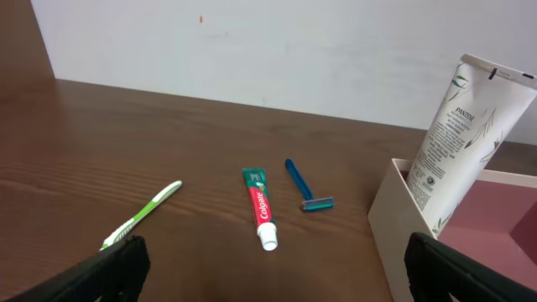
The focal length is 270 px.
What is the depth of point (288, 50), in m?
0.551
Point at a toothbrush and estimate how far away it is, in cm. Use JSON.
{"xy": [122, 231], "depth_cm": 28.9}
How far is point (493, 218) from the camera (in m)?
0.332
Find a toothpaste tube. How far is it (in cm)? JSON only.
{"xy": [252, 173], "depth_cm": 39.2}
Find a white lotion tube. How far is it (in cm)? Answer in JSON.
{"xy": [491, 93], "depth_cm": 20.6}
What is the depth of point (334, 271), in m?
0.282
